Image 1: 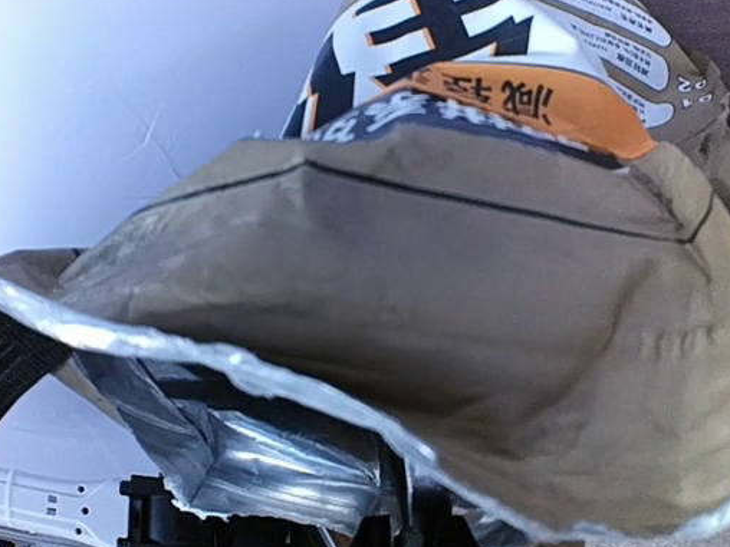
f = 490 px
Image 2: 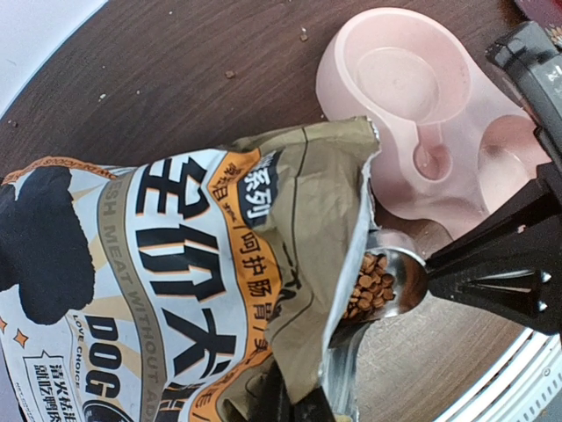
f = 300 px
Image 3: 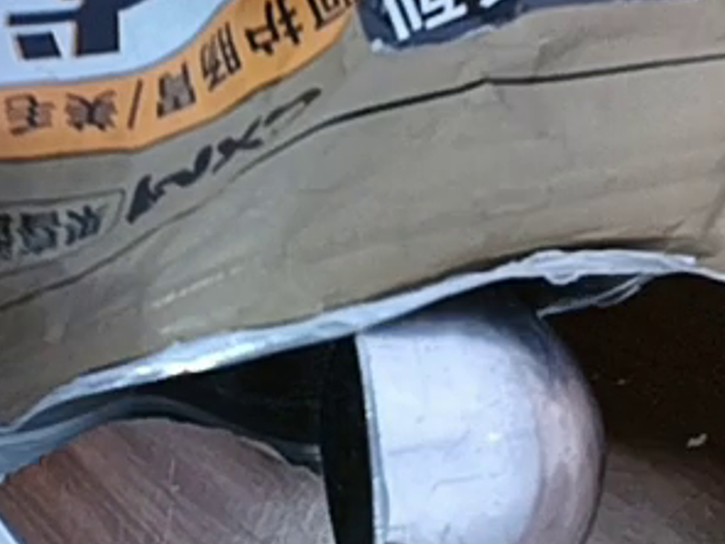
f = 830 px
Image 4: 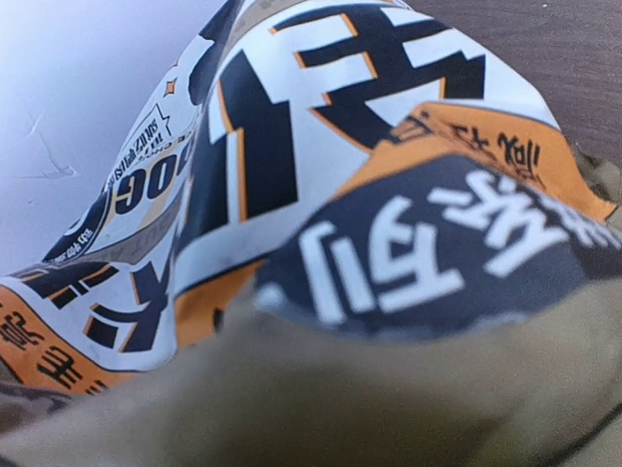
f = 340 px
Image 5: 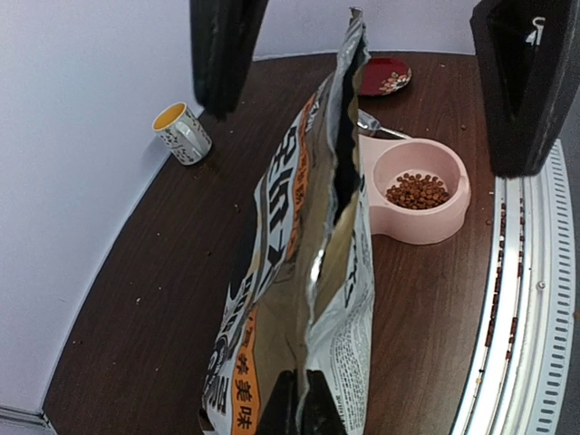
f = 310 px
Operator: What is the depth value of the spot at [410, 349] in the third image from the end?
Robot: The depth is 10.2 cm.
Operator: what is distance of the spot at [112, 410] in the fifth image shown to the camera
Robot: The camera is 39.2 cm from the spot at [112, 410] in the fifth image shown.
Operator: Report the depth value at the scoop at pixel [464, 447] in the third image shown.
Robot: 9.8 cm, roughly.
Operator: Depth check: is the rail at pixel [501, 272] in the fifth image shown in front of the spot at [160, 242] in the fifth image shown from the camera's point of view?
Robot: Yes.
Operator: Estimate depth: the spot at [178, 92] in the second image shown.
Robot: About 28.5 cm from the camera.
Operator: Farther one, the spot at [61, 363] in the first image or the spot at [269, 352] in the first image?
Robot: The spot at [61, 363] in the first image.
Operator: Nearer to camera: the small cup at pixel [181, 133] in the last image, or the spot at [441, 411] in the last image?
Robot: The nearer one is the spot at [441, 411] in the last image.
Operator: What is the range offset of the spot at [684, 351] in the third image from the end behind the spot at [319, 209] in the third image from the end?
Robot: 7.5 cm, approximately.
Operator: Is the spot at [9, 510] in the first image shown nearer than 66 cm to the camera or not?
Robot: Yes.
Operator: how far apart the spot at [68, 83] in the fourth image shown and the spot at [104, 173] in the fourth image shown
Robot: approx 14.0 cm
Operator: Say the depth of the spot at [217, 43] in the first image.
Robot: I'd estimate 46.5 cm.
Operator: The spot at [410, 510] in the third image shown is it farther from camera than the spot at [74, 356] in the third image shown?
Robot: No.
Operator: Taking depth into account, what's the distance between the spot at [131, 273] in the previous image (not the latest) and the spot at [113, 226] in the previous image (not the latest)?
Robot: approx 4.5 cm
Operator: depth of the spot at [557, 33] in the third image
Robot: Roughly 11.7 cm.
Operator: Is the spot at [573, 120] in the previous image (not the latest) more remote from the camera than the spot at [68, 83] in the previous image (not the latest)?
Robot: No.
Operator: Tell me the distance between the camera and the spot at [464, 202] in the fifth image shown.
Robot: Roughly 35.8 cm from the viewpoint.
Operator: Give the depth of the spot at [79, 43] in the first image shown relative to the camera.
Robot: The depth is 40.7 cm.
